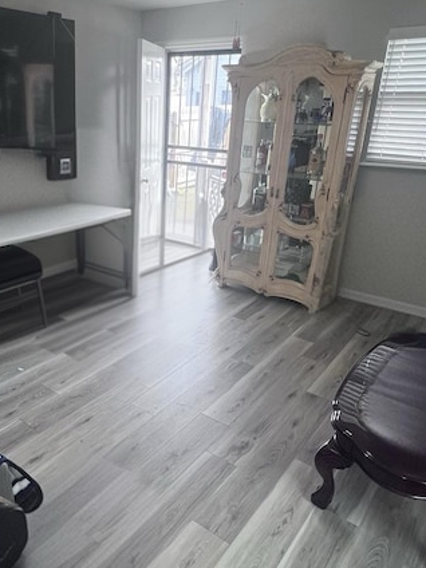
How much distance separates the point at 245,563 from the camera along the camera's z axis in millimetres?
1633

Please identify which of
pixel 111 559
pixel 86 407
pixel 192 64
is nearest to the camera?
pixel 111 559

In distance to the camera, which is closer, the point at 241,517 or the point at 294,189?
the point at 241,517

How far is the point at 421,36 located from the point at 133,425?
3210mm

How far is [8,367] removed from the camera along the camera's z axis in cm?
259

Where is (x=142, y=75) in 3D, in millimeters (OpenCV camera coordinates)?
(-564, -1579, 3476)

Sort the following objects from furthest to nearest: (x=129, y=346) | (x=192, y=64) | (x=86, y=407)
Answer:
(x=192, y=64), (x=129, y=346), (x=86, y=407)

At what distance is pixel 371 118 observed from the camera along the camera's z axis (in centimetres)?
372

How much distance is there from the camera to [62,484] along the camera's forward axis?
5.96 ft

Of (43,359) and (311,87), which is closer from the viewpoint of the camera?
(43,359)

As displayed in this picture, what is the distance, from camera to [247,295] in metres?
4.00

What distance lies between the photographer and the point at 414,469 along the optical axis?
5.42 ft

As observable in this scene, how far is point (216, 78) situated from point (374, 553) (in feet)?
13.9

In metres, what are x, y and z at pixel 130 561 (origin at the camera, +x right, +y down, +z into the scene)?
(-0.30, 1.00, 1.55)

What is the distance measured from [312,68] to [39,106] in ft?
6.47

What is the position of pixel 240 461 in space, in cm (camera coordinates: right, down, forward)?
(11, 82, 211)

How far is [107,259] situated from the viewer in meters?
3.97

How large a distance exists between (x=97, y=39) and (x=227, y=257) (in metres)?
2.18

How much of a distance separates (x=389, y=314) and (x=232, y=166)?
171 cm

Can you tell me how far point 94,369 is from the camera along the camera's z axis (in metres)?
2.68

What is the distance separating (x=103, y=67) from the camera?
3.96 metres

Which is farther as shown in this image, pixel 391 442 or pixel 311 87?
pixel 311 87

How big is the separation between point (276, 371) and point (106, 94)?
2860 mm
